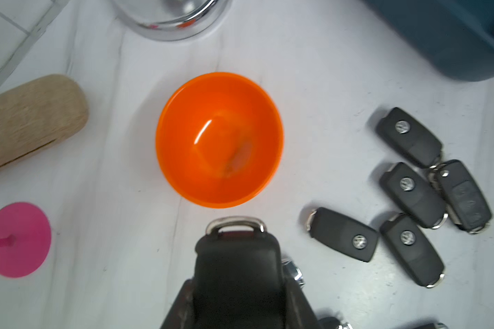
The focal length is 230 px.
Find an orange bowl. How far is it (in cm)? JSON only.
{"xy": [218, 136], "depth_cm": 24.5}
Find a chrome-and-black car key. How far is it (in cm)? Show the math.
Pixel: (403, 133)
Edges: (384, 117), (438, 162)
Size in the image = √((438 - 384)² + (162 - 117)²) = 70 px
True size ≈ 6.8 cm
Distance from the camera = focal length · true size / size in the image = 230 · 6.8 / 70 = 22.3 cm
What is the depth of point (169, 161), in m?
0.204
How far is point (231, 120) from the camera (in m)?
0.244
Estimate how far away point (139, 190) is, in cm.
25.3
